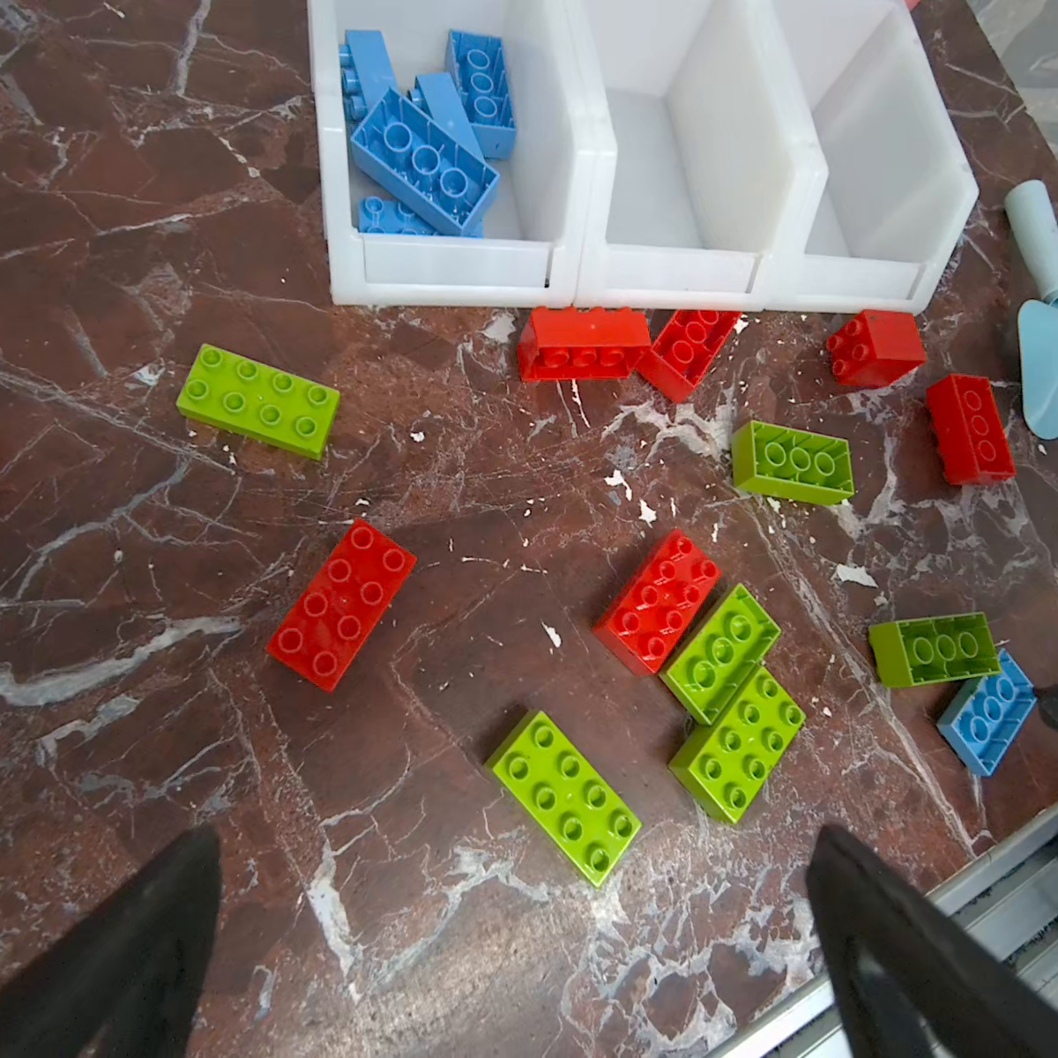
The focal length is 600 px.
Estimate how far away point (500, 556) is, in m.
0.292
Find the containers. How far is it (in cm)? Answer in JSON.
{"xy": [640, 275], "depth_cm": 31.1}
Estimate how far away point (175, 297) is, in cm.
28.4
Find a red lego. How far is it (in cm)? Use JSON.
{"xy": [343, 603], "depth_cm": 24.9}
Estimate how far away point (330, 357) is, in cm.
29.7
